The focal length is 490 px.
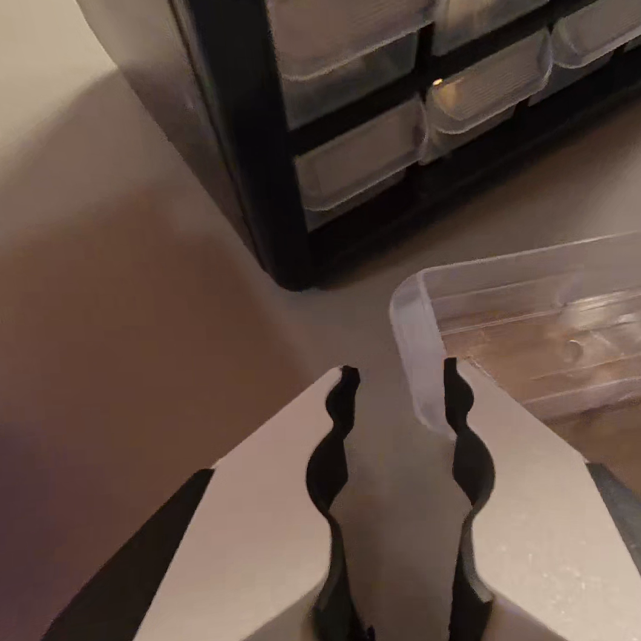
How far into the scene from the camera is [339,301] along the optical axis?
0.711 feet

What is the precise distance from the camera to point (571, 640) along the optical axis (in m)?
0.05

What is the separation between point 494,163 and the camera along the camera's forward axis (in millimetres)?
222

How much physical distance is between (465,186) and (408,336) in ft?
0.28

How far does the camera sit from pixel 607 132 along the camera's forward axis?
0.817 feet

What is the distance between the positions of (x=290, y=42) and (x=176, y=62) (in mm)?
35

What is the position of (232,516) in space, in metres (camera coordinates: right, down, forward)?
(-0.014, 0.034, 0.082)

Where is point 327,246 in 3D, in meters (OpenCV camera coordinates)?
(0.006, -0.027, 0.204)

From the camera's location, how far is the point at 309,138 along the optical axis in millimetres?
170

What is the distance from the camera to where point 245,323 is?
0.706 ft

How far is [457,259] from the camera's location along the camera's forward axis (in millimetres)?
221

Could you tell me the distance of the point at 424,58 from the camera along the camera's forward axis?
17.3 centimetres

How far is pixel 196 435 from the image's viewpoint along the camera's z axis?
0.19 m

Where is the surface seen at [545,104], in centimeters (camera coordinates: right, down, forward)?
(10.5, -9.6, 23.2)
